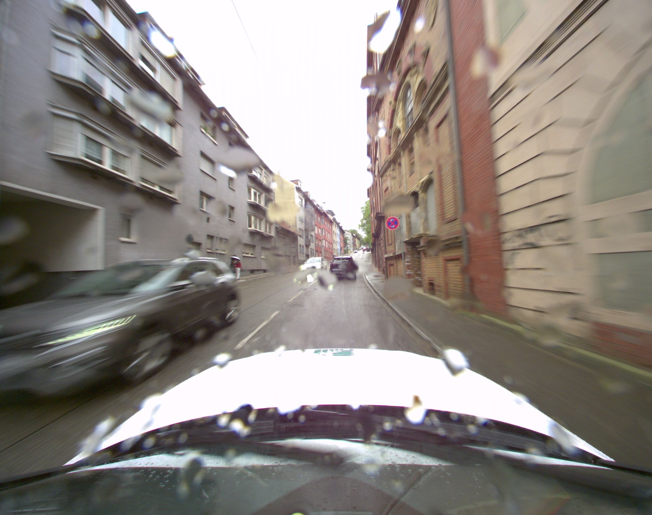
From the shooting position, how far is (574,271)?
354cm

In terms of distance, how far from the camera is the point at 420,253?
8.97m

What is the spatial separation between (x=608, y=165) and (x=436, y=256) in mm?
4846

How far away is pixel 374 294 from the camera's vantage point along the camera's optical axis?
10.0 meters

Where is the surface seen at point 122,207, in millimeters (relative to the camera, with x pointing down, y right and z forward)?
(-2084, -9009, 10547)

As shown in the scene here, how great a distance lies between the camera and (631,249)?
2884 millimetres

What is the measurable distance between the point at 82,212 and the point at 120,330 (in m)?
10.1

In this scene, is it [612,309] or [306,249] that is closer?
[612,309]

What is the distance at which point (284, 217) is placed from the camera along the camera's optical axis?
39700 millimetres

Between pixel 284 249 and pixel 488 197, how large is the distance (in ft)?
96.8

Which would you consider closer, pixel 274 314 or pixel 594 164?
pixel 594 164

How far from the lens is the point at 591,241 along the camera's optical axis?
10.9ft

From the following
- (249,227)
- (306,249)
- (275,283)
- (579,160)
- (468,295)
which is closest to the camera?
(579,160)

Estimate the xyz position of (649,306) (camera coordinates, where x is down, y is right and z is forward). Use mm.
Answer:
(556, 3582, 2743)

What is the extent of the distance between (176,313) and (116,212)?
961 centimetres

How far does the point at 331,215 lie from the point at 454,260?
72753 millimetres

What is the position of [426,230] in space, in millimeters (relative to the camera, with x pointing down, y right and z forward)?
(-908, 3545, 8984)

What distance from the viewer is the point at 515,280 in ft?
15.2

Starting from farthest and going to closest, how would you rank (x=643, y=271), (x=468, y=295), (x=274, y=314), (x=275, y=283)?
(x=275, y=283) > (x=274, y=314) > (x=468, y=295) > (x=643, y=271)

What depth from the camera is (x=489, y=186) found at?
518 centimetres

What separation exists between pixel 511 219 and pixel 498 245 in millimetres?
563

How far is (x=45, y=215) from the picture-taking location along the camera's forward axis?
9666 millimetres

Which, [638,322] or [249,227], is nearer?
[638,322]
